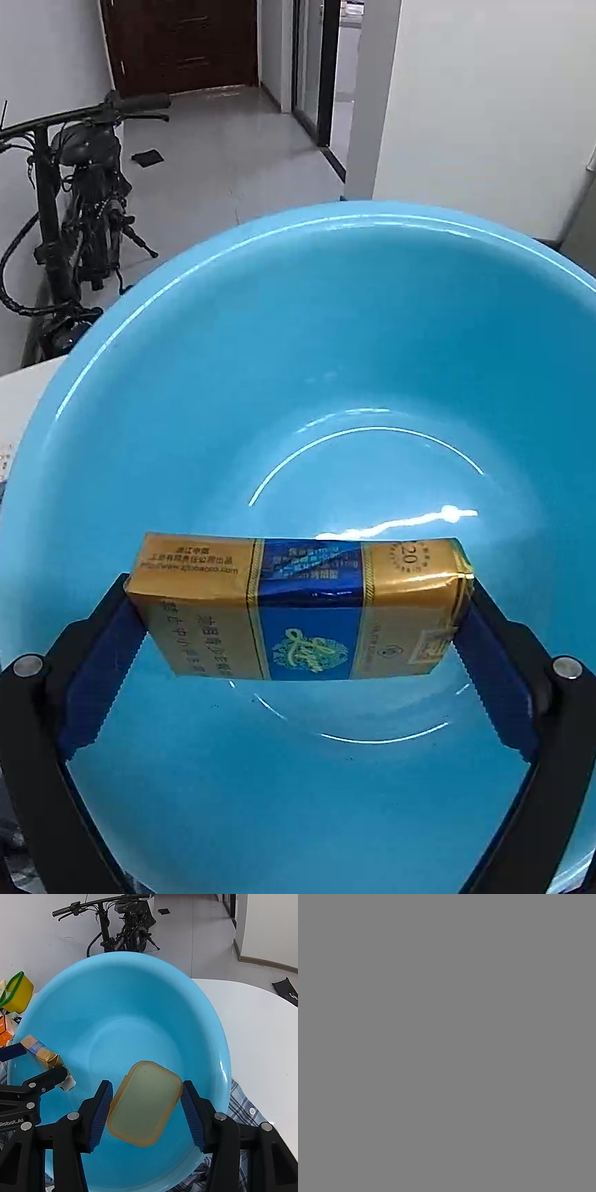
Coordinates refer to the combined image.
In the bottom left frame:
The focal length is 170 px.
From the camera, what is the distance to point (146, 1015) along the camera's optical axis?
25.2cm

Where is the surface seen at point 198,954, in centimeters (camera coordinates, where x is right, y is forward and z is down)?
(47.8, 137.3, -84.3)

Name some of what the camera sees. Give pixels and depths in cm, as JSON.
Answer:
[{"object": "white table", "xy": [280, 1055], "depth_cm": 23.2}, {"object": "bicycle", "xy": [124, 928], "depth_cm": 100.1}, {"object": "big light-blue basin", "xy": [119, 1012], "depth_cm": 27.2}, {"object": "flat amber plastic box", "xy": [146, 1104], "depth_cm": 11.0}]

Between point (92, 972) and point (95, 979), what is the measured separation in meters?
0.01

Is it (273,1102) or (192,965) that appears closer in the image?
(273,1102)

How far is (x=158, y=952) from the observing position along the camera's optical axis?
149.4cm

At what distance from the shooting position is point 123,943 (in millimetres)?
998

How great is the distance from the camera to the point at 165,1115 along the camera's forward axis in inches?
4.25

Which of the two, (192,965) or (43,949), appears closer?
(43,949)

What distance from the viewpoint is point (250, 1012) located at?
278mm

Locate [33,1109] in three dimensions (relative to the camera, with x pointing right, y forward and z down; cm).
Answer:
(-8.7, 9.5, 5.1)

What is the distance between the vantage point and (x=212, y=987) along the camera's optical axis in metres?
0.32

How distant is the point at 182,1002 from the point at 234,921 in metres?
2.37

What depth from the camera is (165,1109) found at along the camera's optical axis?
10.9 centimetres

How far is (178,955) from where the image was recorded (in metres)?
1.42

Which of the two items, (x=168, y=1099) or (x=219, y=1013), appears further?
(x=219, y=1013)

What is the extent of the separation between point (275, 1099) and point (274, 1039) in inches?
4.34

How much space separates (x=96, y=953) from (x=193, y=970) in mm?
872
